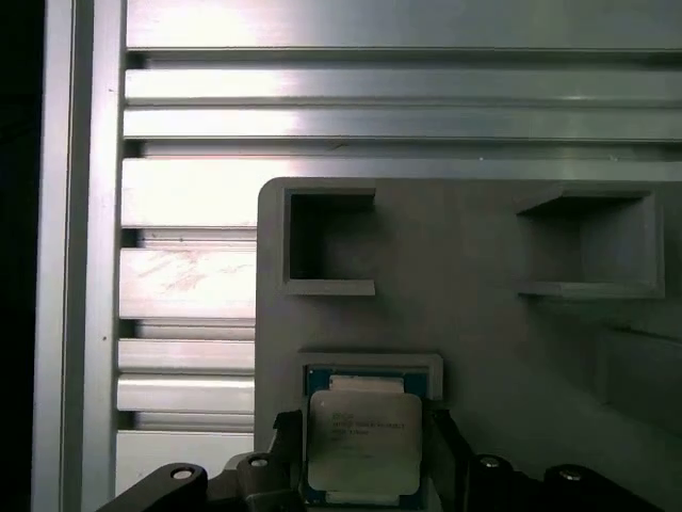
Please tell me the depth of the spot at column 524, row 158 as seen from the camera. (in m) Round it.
0.18 metres
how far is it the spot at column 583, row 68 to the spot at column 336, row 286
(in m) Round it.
0.15 metres
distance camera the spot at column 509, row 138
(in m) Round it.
0.18 metres
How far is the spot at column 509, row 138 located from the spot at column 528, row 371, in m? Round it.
0.10 metres
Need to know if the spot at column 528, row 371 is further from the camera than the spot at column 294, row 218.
yes
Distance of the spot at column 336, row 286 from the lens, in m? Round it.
0.14 metres
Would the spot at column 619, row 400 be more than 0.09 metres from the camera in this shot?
yes
